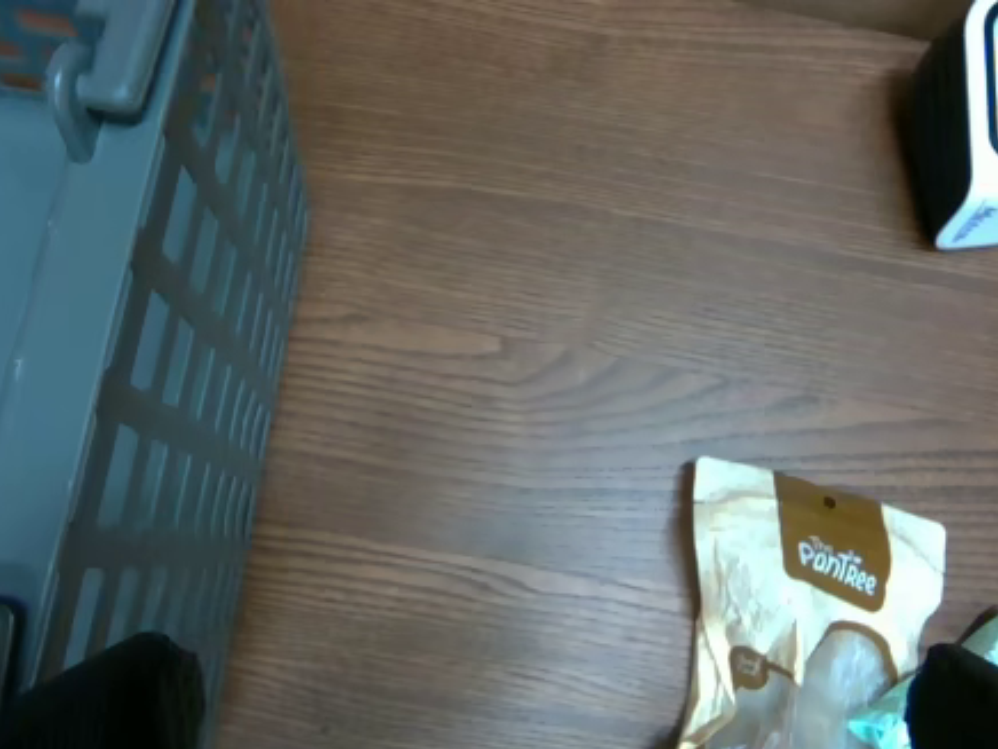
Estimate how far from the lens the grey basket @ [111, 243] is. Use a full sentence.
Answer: In camera coordinates, the grey basket has a depth of 147 mm.
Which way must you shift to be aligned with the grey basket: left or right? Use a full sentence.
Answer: From the hand's current position, the grey basket is to the left.
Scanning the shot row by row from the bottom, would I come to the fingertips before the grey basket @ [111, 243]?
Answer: Yes.
